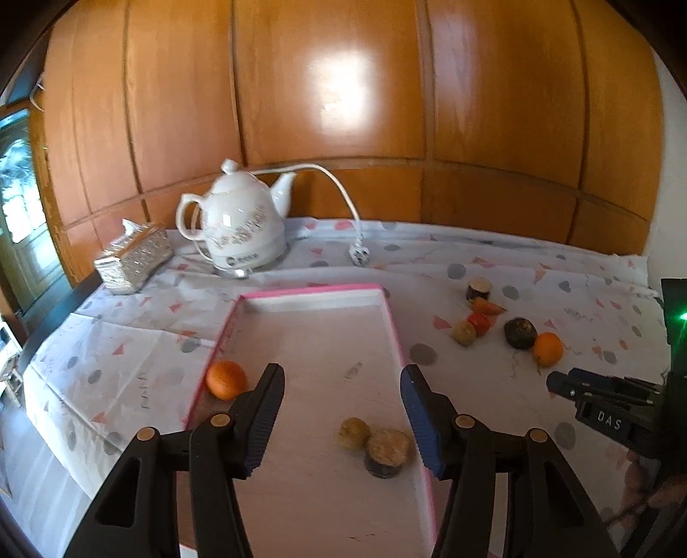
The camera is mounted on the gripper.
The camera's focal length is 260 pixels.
camera-to-spot at column 420, row 214 distance:
52 cm.
camera-to-spot at column 136, row 293 distance:
43 cm.
camera-to-spot at column 391, row 210 distance:
52 cm.
camera-to-spot at column 381, row 216 distance:
53 cm.
